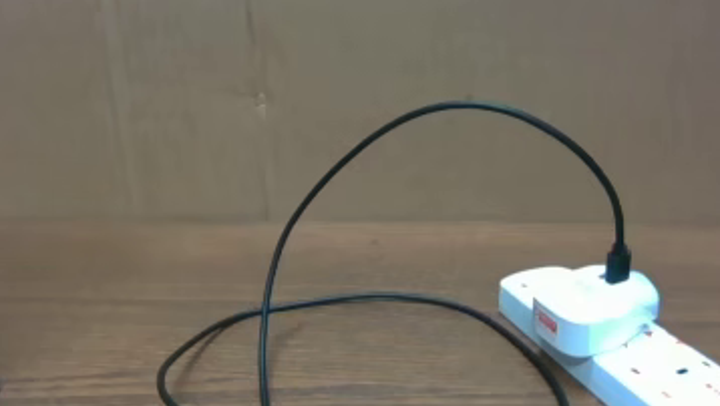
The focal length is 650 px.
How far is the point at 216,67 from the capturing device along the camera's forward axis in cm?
60.9

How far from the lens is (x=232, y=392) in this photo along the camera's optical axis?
0.400 m

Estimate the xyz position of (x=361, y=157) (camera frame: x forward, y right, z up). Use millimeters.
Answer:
(623, 0, 42)

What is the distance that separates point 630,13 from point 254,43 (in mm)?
319

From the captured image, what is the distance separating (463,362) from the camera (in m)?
0.421

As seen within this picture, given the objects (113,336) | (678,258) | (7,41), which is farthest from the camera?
(7,41)

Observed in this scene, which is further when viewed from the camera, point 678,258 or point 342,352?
point 678,258

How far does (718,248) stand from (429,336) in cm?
27.8

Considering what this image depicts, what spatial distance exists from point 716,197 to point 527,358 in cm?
29.0

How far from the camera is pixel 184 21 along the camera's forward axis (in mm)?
598

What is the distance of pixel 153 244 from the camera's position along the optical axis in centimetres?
61.3

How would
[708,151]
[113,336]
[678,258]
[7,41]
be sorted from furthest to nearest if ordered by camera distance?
[7,41], [708,151], [678,258], [113,336]

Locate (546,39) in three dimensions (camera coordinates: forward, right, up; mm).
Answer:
(568, 156, 137)

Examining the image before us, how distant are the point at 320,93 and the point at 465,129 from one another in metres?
0.136

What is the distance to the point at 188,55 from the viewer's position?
1.997ft

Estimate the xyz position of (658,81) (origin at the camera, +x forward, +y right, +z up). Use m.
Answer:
(0.569, 0.250, 0.102)

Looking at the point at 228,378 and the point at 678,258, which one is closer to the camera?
the point at 228,378

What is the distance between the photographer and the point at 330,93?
0.606 meters

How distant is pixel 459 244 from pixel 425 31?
0.188 m

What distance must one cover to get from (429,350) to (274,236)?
0.761 ft

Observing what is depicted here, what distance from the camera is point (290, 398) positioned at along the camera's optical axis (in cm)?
39.4

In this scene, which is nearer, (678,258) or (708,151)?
(678,258)

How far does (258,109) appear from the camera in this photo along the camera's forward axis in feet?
2.028
